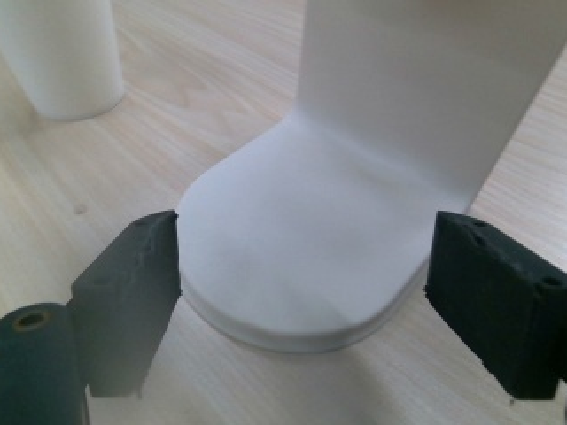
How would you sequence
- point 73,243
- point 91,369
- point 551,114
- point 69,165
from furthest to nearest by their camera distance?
point 551,114 → point 69,165 → point 73,243 → point 91,369

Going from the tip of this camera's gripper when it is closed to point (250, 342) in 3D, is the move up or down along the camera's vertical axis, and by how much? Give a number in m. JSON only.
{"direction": "down", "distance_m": 0.040}

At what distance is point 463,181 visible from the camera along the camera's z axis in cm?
16.8

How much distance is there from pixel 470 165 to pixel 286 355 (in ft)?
0.353

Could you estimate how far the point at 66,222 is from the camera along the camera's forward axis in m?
0.180

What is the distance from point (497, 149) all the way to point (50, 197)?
0.206 m

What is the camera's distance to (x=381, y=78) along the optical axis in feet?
0.552

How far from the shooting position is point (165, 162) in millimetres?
205

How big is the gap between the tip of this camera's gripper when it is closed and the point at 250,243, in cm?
4.7

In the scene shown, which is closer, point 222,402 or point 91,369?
point 91,369

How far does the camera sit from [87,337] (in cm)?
6.5

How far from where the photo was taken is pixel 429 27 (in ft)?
0.476

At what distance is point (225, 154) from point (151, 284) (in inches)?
5.50

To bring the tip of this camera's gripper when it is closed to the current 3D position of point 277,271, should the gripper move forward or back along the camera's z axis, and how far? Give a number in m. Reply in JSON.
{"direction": "forward", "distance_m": 0.035}

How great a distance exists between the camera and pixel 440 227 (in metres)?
0.095

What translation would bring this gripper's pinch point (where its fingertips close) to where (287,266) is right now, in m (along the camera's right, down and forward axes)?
(-0.003, 0.014, 0.037)

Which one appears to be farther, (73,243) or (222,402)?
(73,243)

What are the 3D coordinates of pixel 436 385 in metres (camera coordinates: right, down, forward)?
(0.051, 0.058, 0.131)

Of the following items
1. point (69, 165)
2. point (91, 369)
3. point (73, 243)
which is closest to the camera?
point (91, 369)

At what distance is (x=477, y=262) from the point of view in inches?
3.20

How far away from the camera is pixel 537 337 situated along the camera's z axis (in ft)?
0.226

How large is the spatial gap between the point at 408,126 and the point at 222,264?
0.329 feet

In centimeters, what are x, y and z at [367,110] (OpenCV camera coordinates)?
(3.9, -4.7, 18.0)

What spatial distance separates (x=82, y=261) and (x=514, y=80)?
18.5 cm

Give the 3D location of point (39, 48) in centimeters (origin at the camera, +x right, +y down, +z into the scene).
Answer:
(-13.0, -8.7, 19.9)

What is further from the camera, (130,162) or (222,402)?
(130,162)

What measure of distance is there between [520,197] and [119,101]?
0.236 meters
